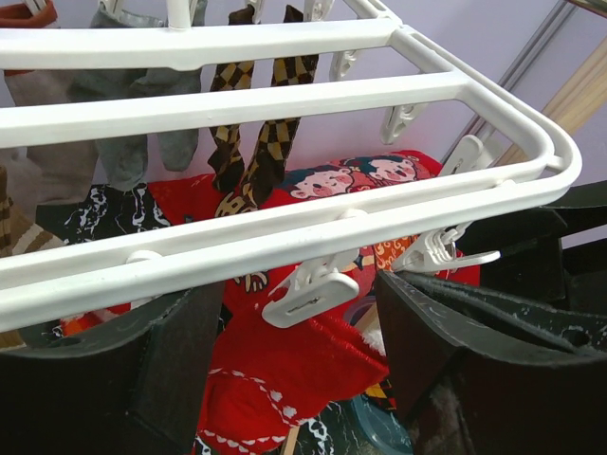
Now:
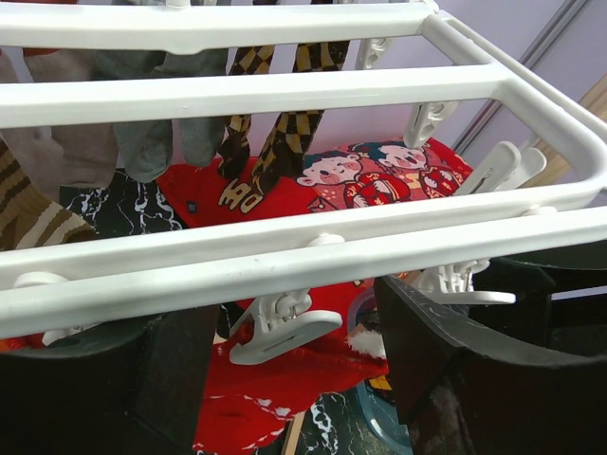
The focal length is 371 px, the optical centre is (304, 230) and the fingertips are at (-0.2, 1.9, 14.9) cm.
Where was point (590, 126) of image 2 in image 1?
[535, 120]
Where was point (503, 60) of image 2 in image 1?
[463, 68]
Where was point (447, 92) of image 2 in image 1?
[415, 96]
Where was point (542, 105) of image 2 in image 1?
[495, 103]
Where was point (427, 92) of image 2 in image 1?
[398, 97]
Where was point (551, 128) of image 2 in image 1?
[504, 121]
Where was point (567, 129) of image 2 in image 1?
[516, 122]
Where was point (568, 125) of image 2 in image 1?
[517, 119]
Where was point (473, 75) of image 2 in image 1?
[438, 81]
